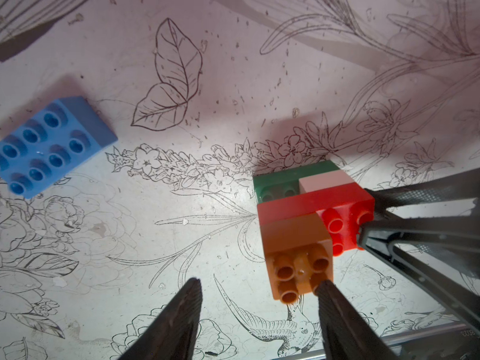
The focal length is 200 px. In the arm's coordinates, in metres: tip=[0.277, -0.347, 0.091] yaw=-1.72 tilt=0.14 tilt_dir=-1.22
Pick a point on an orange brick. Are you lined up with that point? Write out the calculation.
Orange brick: at (297, 243)
Spot straight below the gripper: (249, 201)
Offset right in the picture ≈ 0.018 m
Offset up in the picture ≈ 0.022 m, after correcting for the viewing angle (in raw pixels, the point is below the landing spot)
Picture right, in the arm's axes = (cos(yaw), sin(yaw)) = (cos(-1.72), sin(-1.72)) = (-0.149, -0.989)
Picture up, in the arm's axes = (-sin(yaw), cos(yaw)) = (0.989, -0.149)
Move = offset right × picture right + offset up × picture up = 0.018 × (-0.149, -0.989) + 0.022 × (0.989, -0.149) = (0.019, -0.021) m
New position = tip + move = (0.277, -0.347) + (0.019, -0.021) = (0.296, -0.368) m
Length of the move = √(0.019² + (-0.021)²) = 0.028 m
Lined up (within 0.02 m)? 0.028 ≥ 0.02, so no
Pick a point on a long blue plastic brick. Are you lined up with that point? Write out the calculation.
Long blue plastic brick: at (65, 134)
Spot straight below the gripper: (249, 201)
Offset right in the picture ≈ -0.106 m
Offset up in the picture ≈ 0.060 m
Picture right, in the arm's axes = (cos(yaw), sin(yaw)) = (cos(-1.72), sin(-1.72)) = (-0.149, -0.989)
Picture up, in the arm's axes = (-sin(yaw), cos(yaw)) = (0.989, -0.149)
Move = offset right × picture right + offset up × picture up = -0.106 × (-0.149, -0.989) + 0.060 × (0.989, -0.149) = (0.075, 0.096) m
New position = tip + move = (0.277, -0.347) + (0.075, 0.096) = (0.352, -0.251) m
Length of the move = √(0.075² + 0.096²) = 0.122 m
Lined up (within 0.02 m)? 0.122 ≥ 0.02, so no
